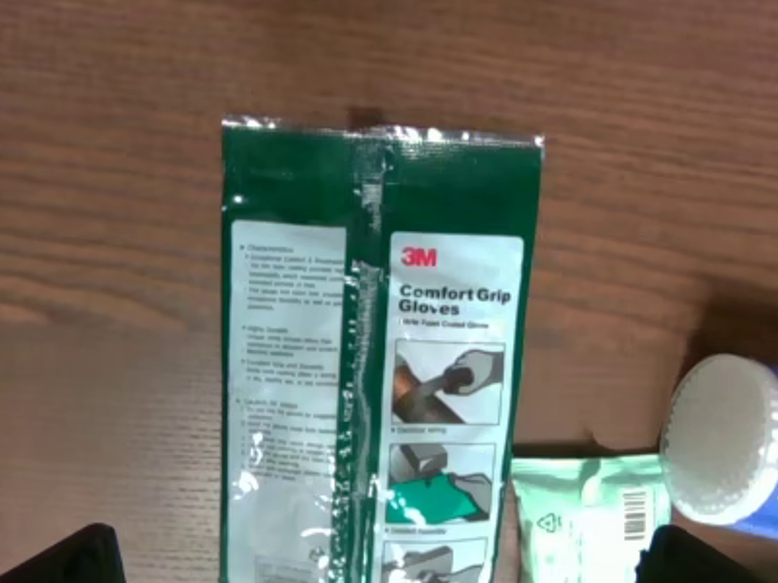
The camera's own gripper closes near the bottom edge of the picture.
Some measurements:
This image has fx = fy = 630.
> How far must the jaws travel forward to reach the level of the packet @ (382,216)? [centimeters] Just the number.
20.0
